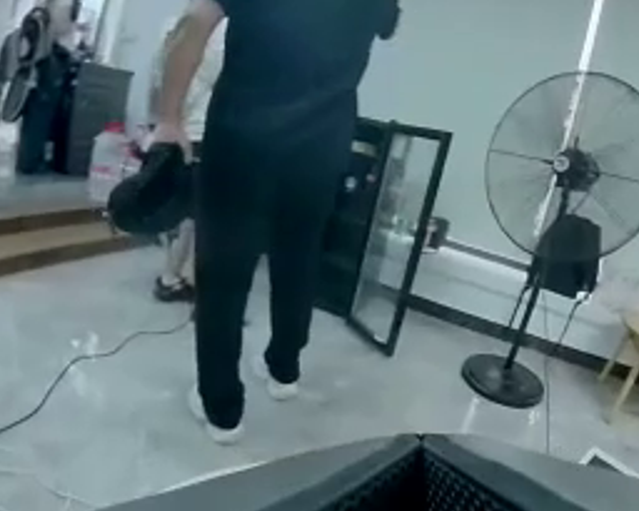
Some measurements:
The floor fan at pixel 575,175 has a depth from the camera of 4.1 feet.
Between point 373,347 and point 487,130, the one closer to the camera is point 373,347.
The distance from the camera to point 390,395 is 4.8 feet.
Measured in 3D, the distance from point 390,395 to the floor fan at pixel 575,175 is 3.9 feet.
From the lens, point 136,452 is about 3.4 feet away.
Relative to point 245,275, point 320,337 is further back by 2.7 feet.
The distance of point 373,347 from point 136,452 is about 3.7 feet.
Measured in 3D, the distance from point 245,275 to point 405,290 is 2.7 feet.
